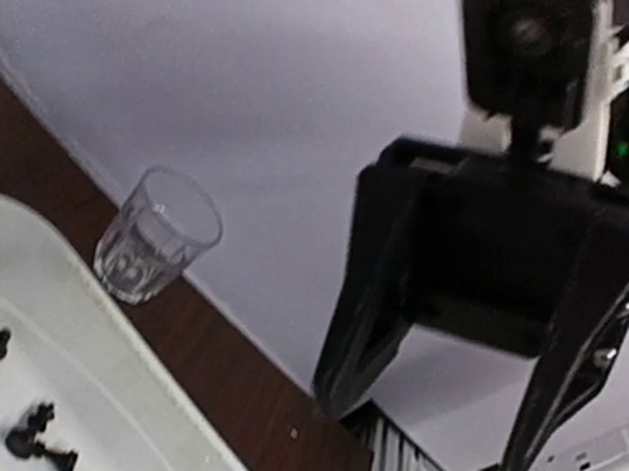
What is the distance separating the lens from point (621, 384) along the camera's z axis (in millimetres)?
562

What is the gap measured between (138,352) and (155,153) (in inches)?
11.97

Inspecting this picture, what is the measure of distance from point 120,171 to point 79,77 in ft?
0.37

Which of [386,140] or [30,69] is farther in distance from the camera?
[30,69]

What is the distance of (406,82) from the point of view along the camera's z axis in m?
0.50

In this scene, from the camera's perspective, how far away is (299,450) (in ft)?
1.61

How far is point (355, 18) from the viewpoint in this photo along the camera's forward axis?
49.2 cm

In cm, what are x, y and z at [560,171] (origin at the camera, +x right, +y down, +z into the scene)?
(8.3, -2.4, 17.6)

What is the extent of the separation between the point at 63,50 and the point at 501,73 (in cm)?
54.3

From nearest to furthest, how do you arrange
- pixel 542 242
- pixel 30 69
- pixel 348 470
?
pixel 542 242 < pixel 348 470 < pixel 30 69

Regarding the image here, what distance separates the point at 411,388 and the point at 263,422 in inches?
8.21

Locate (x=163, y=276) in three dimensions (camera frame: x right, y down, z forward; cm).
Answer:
(-12.6, 3.1, 44.9)

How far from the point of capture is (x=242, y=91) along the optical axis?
53.1cm

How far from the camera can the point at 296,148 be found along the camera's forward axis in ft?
1.77

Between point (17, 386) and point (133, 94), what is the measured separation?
1.104ft

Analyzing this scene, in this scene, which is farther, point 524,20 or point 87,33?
point 87,33

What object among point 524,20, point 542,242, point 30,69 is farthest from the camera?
point 30,69

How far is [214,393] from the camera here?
1.517 feet

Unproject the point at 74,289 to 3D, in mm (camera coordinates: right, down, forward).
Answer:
(-147, 29, 317)

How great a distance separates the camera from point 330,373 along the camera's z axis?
142 mm

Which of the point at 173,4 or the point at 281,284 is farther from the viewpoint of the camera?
the point at 281,284

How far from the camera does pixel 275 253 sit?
57.8 centimetres
